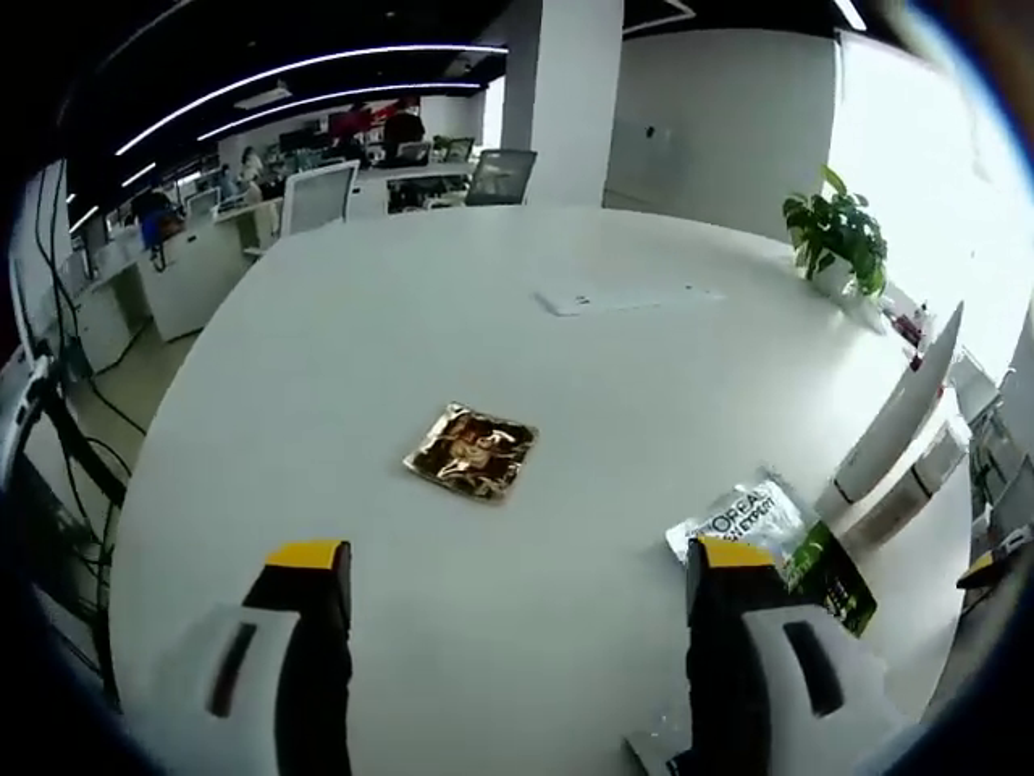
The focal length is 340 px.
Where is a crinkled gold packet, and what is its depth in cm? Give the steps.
Position in the image: (470, 451)
Endpoints: (425, 437), (521, 467)
Size in pixels = √((521 - 425)² + (467 - 437)²) = 101 px
True size ≈ 6.3 cm
Depth = focal length × true size / size in pixels = 340 × 6.3 / 101 = 21.2 cm
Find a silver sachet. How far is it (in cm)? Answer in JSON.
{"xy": [740, 521], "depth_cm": 16.3}
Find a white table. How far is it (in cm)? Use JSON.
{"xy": [645, 372], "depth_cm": 27.5}
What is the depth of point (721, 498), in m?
0.180
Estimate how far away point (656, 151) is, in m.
2.447
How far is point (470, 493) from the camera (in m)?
0.179
